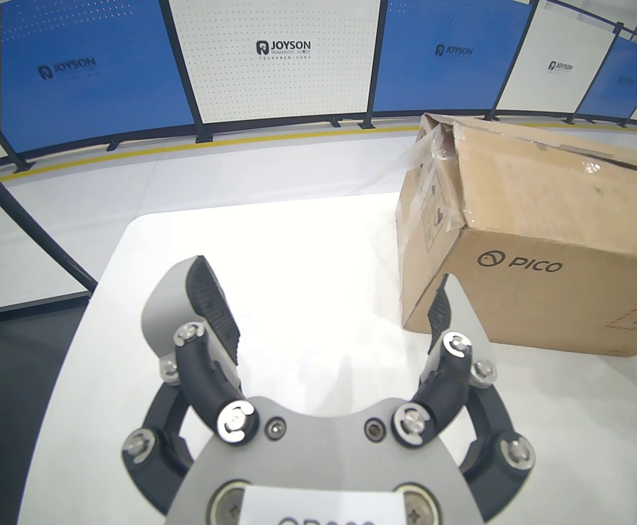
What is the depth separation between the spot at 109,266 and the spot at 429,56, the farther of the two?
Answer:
1607 millimeters
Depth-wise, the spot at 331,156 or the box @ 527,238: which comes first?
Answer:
The box @ 527,238
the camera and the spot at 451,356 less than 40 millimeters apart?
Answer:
No
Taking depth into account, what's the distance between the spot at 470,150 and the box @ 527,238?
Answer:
84 millimeters
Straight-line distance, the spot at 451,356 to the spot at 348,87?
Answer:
2448 millimeters
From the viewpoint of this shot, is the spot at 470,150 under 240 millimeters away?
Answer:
Yes
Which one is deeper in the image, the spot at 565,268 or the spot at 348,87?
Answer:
The spot at 348,87
